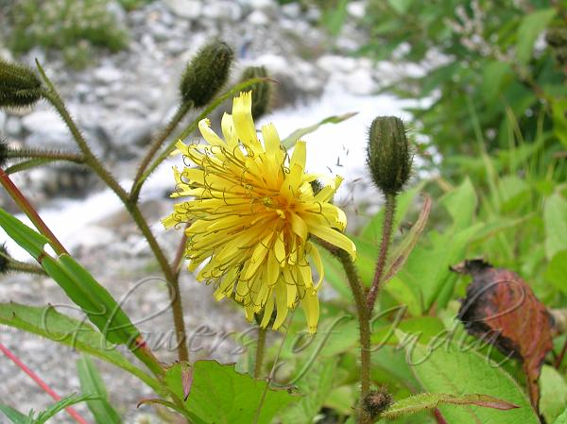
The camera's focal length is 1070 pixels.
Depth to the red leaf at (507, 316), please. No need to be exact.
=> Somewhere near 21 centimeters.
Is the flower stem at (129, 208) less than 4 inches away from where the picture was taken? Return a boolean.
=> false
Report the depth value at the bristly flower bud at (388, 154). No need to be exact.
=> I'd estimate 19 centimeters.
